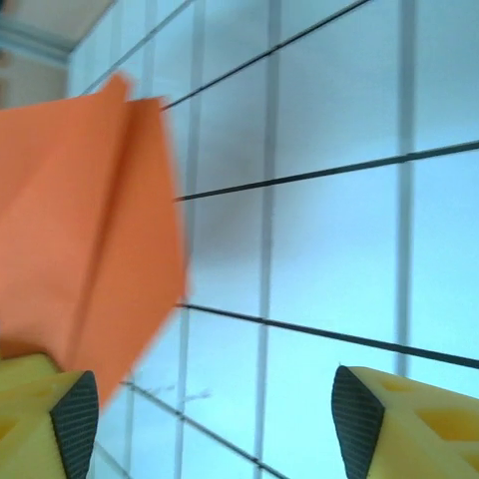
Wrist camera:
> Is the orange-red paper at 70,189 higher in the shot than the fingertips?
yes
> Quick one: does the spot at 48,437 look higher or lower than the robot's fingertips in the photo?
lower
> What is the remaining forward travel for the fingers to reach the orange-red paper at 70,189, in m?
0.100 m
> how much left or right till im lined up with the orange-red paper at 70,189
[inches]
left 2.5 in
